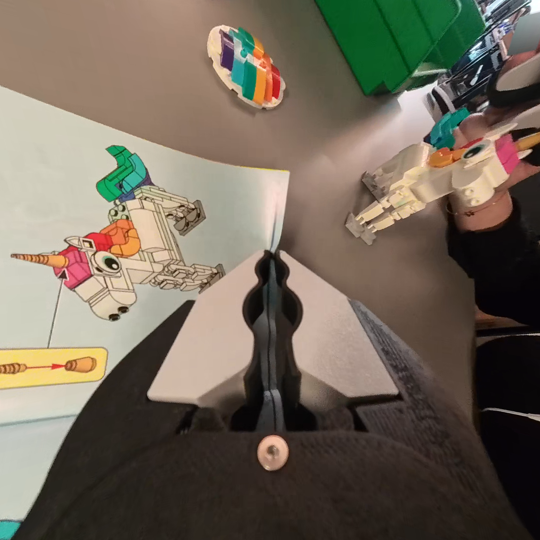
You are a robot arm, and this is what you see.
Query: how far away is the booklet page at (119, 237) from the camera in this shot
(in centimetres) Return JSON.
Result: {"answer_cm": 11.0}
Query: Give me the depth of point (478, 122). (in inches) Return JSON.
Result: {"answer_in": 10.5}
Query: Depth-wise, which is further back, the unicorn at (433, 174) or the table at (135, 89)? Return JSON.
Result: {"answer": "unicorn"}
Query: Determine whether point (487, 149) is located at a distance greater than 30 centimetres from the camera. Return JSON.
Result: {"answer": false}
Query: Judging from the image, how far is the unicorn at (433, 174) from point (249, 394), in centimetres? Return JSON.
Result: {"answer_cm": 19.5}
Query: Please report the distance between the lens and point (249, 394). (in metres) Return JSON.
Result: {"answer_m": 0.071}
